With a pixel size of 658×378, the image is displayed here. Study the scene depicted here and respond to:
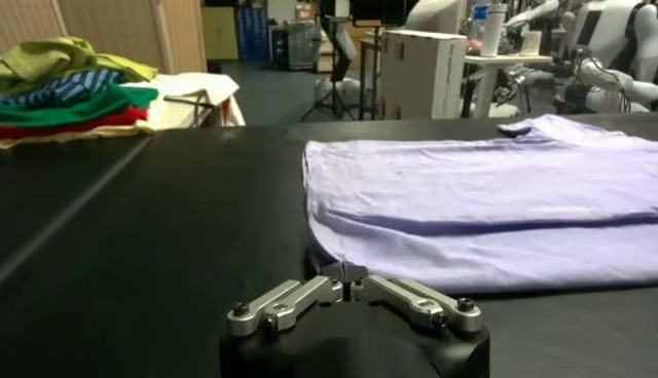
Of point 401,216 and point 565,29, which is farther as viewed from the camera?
point 565,29

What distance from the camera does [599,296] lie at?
23.7cm

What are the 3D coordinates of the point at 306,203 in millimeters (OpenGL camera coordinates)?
(-23, -14, -346)

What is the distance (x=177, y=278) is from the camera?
0.840 feet

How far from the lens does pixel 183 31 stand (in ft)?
6.607

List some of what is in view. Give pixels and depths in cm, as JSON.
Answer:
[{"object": "T-shirt", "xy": [483, 194], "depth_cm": 36.0}]

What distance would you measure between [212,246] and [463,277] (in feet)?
0.683

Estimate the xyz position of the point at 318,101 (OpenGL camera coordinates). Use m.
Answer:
(-0.120, 0.971, -3.703)

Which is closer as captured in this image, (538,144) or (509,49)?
(538,144)

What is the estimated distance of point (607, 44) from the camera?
5.497 feet

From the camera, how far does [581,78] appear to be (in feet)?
5.054

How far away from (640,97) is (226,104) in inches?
74.43

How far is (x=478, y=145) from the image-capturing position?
0.481 m

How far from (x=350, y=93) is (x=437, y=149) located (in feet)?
10.984

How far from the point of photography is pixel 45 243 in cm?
29.5

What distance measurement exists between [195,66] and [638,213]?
2396 millimetres

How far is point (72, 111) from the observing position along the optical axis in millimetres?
523

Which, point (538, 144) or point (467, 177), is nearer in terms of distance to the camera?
point (467, 177)
